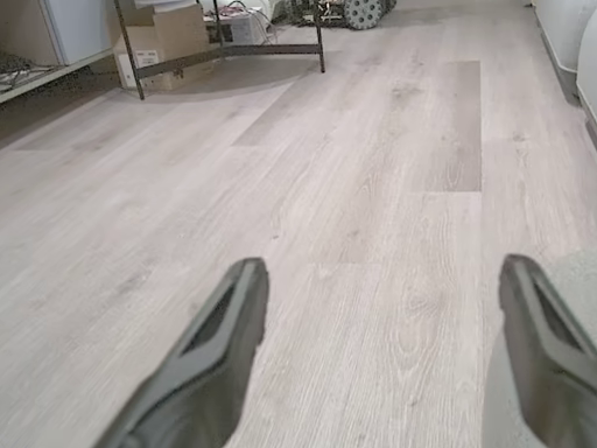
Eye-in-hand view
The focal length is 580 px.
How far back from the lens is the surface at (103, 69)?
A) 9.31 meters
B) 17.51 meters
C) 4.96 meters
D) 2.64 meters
D) 2.64 meters
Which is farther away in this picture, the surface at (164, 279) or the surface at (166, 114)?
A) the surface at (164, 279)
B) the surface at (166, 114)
B) the surface at (166, 114)
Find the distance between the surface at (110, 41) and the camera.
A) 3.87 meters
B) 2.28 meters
B) 2.28 meters
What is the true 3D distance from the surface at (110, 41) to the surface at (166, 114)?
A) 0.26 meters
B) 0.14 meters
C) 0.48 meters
C) 0.48 meters
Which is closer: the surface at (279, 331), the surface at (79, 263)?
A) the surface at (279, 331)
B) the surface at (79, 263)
A) the surface at (279, 331)
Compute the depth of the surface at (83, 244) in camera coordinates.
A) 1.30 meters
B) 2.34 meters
A) 1.30 meters
